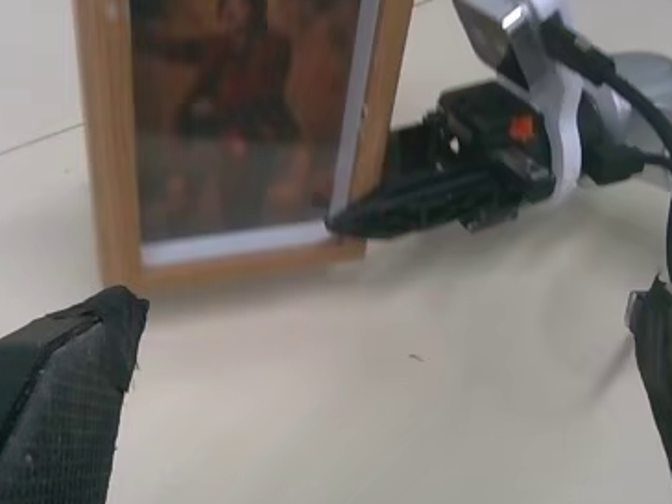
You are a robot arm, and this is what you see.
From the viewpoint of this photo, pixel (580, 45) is 27 cm away.
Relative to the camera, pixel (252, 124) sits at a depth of 27 cm.
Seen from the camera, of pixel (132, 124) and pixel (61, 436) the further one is pixel (132, 124).
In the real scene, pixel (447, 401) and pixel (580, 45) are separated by 15 cm, point to point.
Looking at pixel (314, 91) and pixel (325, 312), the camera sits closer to pixel (314, 91).
